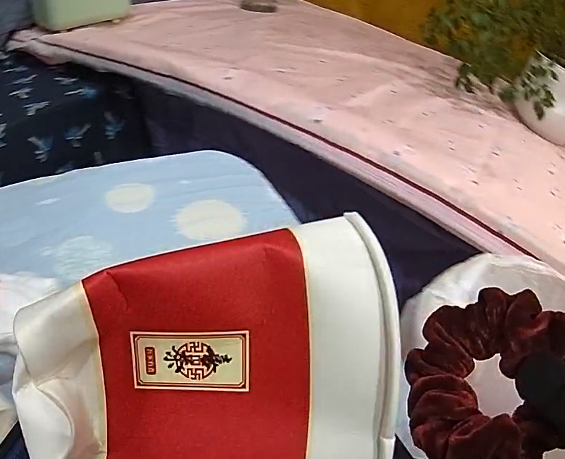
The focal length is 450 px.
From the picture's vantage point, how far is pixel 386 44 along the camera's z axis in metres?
0.959

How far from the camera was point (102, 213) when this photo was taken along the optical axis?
39.1 centimetres

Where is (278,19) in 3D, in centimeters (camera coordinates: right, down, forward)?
(1.1, -51.2, 100.3)

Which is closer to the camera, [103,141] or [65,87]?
[65,87]

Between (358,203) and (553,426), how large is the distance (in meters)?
0.575

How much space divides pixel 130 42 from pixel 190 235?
492mm

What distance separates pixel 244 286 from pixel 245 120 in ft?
1.618

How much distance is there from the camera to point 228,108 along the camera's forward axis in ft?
1.872

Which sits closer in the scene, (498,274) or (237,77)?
(498,274)

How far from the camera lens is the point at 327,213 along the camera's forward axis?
749 mm

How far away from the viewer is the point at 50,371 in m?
0.085

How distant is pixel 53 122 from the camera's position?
0.661 meters

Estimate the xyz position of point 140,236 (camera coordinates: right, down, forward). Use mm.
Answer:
(-122, 5, 374)

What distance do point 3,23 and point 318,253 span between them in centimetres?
103.6

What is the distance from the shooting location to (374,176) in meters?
0.491

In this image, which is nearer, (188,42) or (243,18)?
(188,42)

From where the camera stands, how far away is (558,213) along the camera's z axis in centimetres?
48.3
